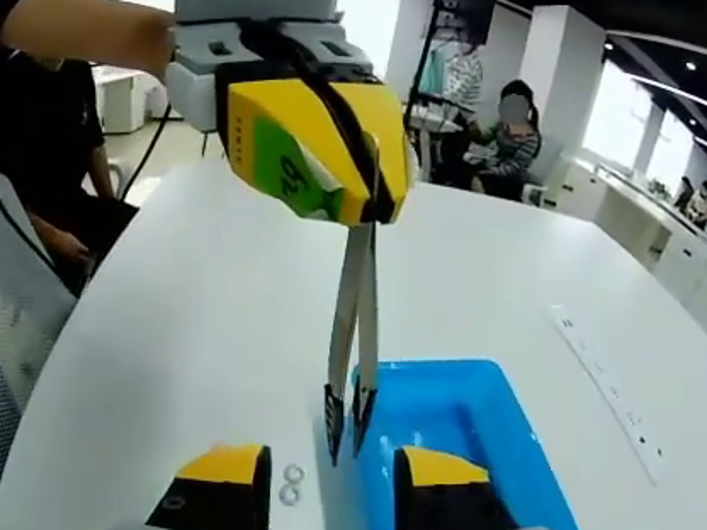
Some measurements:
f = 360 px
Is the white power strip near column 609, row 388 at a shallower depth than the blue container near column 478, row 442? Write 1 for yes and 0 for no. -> 0
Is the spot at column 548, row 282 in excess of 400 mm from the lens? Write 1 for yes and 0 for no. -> 1
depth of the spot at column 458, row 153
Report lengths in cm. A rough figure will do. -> 233
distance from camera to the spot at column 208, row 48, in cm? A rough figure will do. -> 11
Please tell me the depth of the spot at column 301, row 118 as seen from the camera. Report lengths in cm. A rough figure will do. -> 8
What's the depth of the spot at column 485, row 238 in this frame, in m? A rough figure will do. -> 0.61
